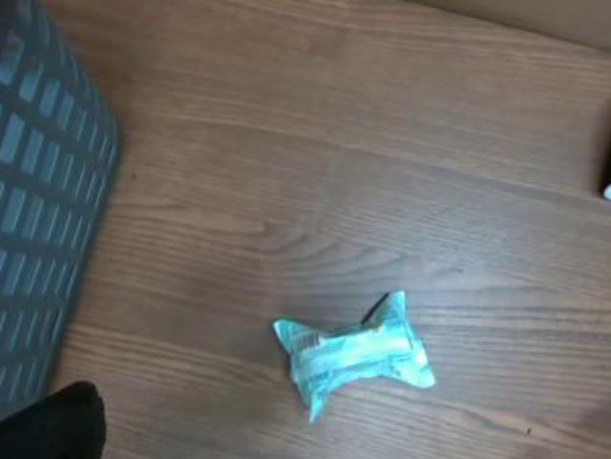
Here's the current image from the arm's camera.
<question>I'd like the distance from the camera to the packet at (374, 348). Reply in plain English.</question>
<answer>Roughly 408 mm.</answer>
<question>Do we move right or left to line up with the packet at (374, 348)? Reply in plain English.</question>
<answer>From what I can see, right.</answer>
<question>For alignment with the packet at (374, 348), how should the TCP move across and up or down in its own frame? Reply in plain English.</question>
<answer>Move the gripper 11 mm to the right and 190 mm down.</answer>
